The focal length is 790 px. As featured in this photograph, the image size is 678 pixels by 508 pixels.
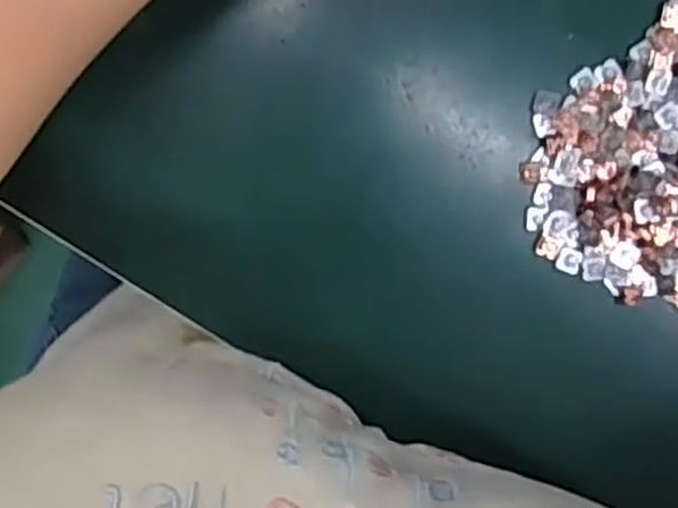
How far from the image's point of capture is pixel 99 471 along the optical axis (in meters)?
0.22

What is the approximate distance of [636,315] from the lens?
352 mm

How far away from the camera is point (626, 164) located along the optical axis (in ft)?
1.10

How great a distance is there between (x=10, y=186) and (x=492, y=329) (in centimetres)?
21.4

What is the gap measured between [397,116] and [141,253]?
0.13 m

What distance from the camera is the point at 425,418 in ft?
1.18

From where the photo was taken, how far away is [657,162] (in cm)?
33.7

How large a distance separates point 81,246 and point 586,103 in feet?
0.74

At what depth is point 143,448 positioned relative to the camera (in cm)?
23.0

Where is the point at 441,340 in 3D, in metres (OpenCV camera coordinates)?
(0.045, 0.037, 0.357)

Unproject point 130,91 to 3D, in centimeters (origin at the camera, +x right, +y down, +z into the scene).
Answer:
(-9.0, -7.0, 32.7)

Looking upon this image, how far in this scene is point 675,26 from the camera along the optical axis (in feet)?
1.08

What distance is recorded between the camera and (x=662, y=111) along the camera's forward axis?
334 millimetres

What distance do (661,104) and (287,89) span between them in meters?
0.16

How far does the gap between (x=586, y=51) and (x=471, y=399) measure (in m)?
0.16

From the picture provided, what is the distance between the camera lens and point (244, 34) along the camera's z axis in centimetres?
32.6

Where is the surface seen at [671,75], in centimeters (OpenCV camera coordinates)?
(13.8, -7.5, 33.0)

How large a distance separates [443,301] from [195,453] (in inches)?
6.19
